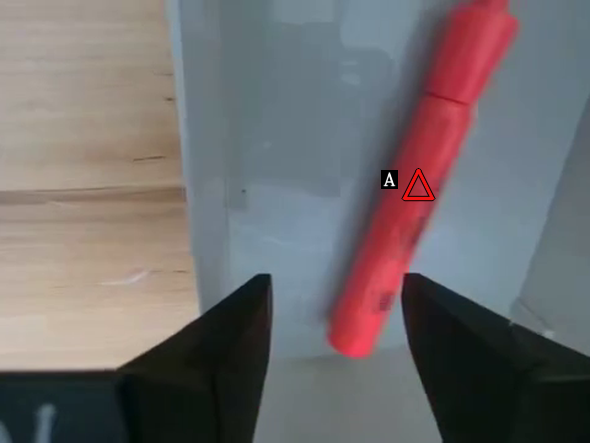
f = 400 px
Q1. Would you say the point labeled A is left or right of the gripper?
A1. It's right for the point labeled A.

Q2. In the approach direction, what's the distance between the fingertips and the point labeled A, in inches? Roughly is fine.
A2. 1 inch forward.

